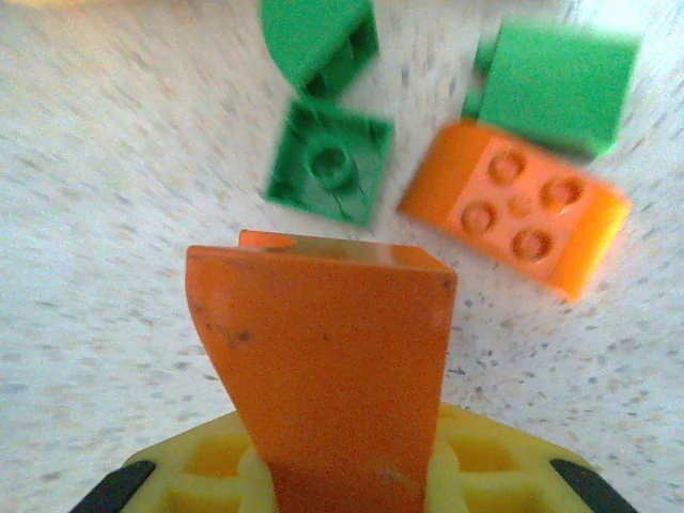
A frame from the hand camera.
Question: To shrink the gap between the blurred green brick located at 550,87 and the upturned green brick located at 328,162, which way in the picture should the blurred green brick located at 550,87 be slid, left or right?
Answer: Left.

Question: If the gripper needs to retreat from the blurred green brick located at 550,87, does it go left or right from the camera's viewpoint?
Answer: Left.

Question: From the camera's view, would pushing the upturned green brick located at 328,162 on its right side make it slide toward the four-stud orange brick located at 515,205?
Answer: No.

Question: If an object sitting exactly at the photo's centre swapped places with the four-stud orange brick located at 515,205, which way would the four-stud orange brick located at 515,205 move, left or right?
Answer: Left.

